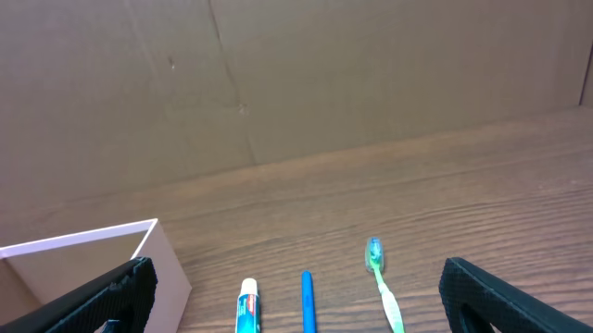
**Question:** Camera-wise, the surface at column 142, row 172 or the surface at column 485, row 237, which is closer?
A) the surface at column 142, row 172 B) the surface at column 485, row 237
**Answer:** B

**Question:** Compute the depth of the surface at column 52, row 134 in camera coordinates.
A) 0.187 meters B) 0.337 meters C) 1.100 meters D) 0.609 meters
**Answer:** D

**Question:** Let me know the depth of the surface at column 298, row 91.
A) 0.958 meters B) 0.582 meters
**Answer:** B

